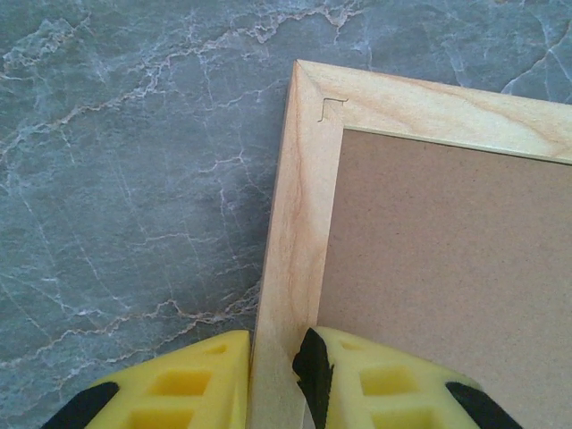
the point at column 264, row 30 z distance from camera - 10.3 cm
depth reading for the point at column 108, row 250 - 10.1 cm
the point at column 85, row 336 camera distance - 10.0 cm
camera-to-point at column 350, row 199 distance - 10.3 cm
